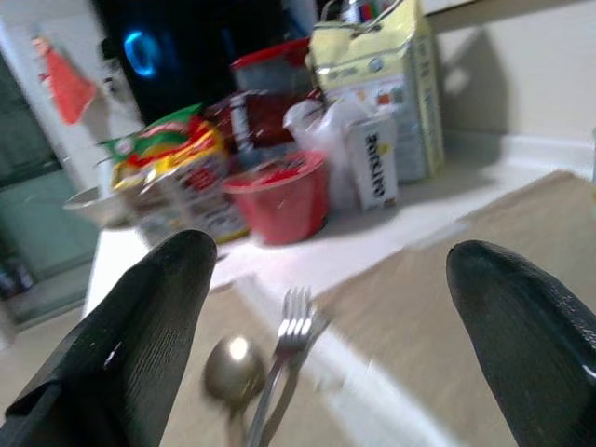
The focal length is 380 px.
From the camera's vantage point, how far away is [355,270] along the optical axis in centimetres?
35.1

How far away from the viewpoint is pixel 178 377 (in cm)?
8.0

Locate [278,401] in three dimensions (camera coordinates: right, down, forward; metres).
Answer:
(-0.015, 0.114, 0.240)

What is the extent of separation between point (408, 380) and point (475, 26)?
16.79 inches

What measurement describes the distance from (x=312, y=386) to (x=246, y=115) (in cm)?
35.2

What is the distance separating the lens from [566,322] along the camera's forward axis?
6.1 cm

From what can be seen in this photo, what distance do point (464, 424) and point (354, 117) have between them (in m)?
0.30

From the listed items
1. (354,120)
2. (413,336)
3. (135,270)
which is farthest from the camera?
(354,120)

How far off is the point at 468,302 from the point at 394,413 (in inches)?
5.97

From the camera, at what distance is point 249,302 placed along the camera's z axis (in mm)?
347

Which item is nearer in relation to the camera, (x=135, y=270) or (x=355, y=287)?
(x=135, y=270)

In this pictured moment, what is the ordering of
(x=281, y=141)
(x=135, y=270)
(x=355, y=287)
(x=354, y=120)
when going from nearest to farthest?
(x=135, y=270), (x=355, y=287), (x=354, y=120), (x=281, y=141)

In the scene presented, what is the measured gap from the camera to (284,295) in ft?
1.13

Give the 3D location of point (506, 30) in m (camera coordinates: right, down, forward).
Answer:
(0.229, -0.218, 0.422)

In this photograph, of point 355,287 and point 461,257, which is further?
point 355,287

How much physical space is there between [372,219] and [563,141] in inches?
8.88

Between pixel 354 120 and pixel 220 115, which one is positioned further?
pixel 220 115

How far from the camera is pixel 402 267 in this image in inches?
13.11

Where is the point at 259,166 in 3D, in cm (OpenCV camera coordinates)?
(-5.3, -7.1, 46.8)

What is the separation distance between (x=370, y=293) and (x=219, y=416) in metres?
0.15

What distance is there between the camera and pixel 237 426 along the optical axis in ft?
0.76

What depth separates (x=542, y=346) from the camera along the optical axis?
2.53 inches

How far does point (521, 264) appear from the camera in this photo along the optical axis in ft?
0.25
